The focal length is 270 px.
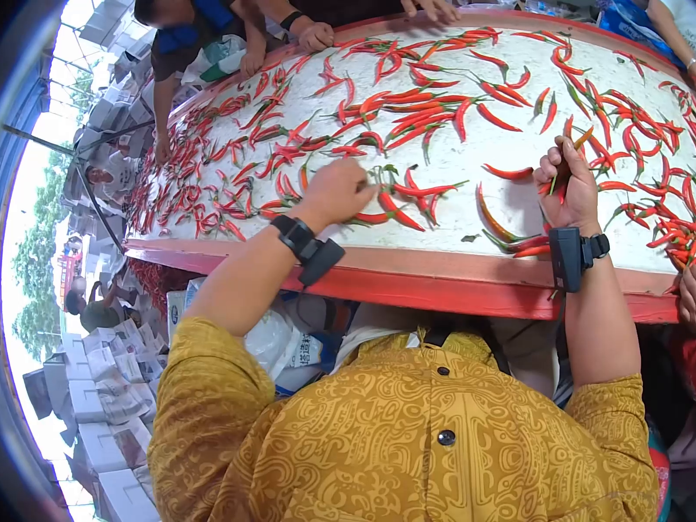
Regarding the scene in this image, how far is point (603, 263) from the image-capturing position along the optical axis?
0.653 ft

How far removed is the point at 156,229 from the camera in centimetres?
73.5

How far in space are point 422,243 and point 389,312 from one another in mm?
192

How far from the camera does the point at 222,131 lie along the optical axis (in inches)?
25.57

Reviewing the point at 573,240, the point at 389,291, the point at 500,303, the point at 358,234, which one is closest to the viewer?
the point at 573,240

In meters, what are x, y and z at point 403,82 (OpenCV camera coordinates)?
(0.095, -0.344, 0.422)

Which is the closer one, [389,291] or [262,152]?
[389,291]

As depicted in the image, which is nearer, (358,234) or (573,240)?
(573,240)

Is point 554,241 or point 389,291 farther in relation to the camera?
point 389,291

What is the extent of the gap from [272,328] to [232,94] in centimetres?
71.9

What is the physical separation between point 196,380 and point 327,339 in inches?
22.14

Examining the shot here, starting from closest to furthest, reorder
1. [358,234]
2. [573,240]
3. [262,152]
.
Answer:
[573,240] < [358,234] < [262,152]

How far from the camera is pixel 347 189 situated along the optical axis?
0.344 metres

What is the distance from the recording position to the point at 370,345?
43.5 centimetres

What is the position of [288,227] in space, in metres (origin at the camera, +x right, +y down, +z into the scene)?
(-0.073, -0.041, 0.321)

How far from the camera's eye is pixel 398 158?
39.9 centimetres

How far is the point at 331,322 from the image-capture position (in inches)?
30.01

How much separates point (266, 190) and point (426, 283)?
36.1 centimetres

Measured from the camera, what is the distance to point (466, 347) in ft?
1.160

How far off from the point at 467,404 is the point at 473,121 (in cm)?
40.3

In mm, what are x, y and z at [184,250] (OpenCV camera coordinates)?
(-433, -29, 609)

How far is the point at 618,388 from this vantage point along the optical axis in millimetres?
147

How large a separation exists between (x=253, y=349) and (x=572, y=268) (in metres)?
0.531
